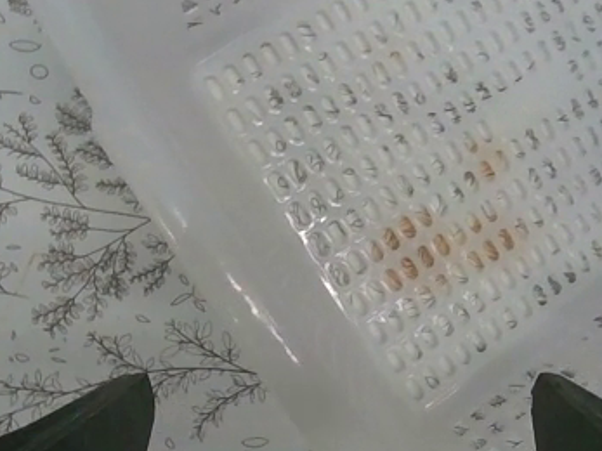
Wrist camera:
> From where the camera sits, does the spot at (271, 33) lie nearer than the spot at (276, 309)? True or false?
false
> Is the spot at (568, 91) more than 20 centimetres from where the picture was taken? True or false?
true
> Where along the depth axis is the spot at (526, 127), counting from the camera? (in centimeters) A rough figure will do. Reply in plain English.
33 centimetres, roughly.
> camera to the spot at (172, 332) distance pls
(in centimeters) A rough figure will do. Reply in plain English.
The spot at (172, 332) sits about 29 centimetres away.
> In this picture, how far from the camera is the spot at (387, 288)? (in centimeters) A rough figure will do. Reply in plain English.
That's 31 centimetres.
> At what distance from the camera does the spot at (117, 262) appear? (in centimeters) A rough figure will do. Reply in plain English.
The camera is 29 centimetres from the spot at (117, 262).
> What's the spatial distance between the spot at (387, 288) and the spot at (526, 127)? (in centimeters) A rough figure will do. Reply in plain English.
Just about 10 centimetres.
